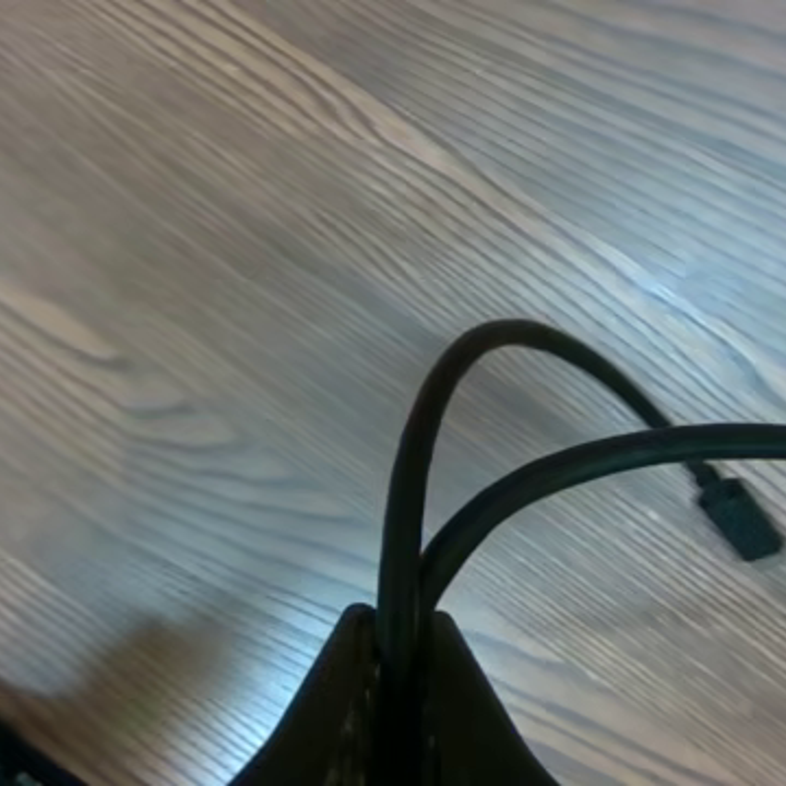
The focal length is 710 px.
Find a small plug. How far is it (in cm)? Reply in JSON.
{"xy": [728, 503], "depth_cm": 30.7}
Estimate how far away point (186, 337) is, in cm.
33.2
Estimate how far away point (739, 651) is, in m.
0.316
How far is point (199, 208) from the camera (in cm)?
32.4
